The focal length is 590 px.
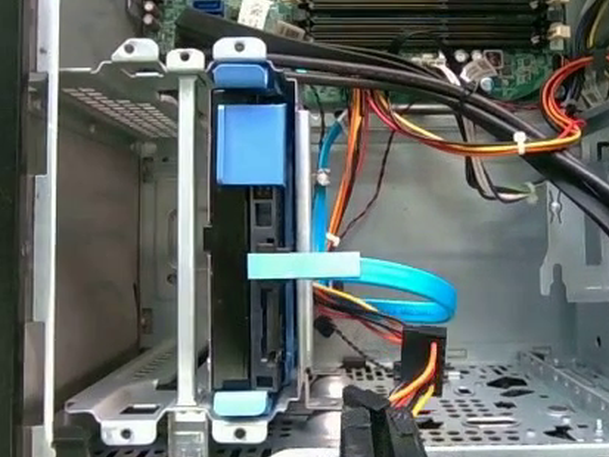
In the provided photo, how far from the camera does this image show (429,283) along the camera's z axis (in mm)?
186

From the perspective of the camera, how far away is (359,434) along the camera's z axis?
0.144 m

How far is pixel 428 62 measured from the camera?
1.000 feet

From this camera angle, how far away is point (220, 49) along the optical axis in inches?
7.44

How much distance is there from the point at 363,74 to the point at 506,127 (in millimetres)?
69

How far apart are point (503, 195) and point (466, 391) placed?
0.333ft

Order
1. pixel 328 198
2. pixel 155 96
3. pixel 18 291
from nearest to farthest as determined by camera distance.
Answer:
pixel 18 291, pixel 155 96, pixel 328 198

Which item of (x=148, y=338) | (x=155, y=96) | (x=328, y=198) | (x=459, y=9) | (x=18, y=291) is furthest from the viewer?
(x=148, y=338)

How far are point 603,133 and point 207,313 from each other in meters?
0.218

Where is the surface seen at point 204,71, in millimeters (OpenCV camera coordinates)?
(-33, -52, 193)

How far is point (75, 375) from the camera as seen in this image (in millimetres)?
236

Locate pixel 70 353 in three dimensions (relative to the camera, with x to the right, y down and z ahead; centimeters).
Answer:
(-9.0, 4.8, 23.3)

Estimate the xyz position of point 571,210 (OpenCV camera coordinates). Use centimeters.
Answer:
(13.3, -0.9, 28.1)

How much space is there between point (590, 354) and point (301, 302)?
0.198 metres

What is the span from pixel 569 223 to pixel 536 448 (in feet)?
0.464

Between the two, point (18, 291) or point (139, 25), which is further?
point (139, 25)

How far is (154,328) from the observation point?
13.56 inches

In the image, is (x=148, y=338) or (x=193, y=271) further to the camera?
(x=148, y=338)

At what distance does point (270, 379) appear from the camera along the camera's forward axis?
0.638ft

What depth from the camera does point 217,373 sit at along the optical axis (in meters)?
0.193

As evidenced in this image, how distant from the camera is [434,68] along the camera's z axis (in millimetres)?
294

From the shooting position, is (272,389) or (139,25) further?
(139,25)

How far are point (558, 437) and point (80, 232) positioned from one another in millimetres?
211
